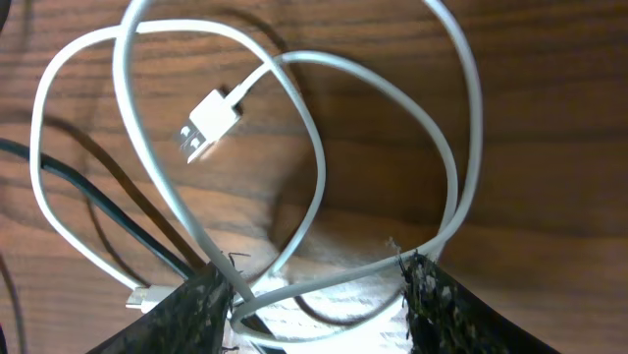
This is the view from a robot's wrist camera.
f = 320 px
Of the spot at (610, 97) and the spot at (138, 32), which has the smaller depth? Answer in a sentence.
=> The spot at (610, 97) is the nearer one.
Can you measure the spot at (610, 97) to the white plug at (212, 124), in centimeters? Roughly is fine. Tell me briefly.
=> Estimated: 13 centimeters.
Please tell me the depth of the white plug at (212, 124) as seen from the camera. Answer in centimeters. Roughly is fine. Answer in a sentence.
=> Its depth is about 12 centimeters.
